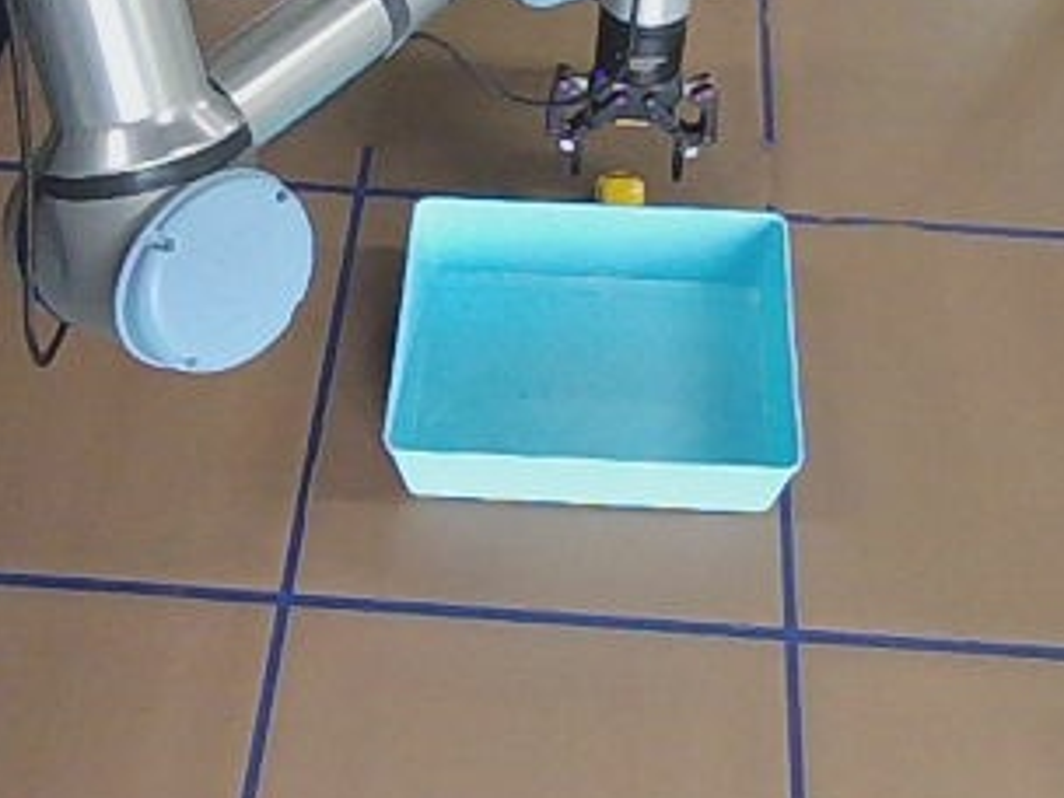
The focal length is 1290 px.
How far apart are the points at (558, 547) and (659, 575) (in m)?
0.084
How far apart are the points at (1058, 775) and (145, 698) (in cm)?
68.2
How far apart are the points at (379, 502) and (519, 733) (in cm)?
21.7
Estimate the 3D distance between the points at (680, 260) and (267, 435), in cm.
39.8
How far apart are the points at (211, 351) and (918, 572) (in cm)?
62.2
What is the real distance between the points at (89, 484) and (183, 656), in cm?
17.4
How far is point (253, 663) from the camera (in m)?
0.996
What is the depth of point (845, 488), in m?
1.079
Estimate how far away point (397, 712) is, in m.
0.977
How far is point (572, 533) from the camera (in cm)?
105.5
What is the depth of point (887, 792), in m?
0.941
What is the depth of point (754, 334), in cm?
115.8
